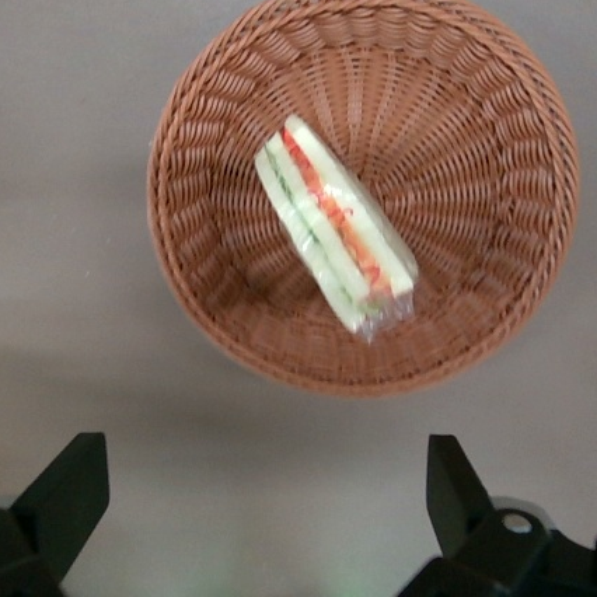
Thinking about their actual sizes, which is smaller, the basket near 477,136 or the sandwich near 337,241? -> the sandwich
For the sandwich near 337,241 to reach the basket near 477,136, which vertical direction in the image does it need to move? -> up
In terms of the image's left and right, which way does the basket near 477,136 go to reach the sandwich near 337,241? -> left
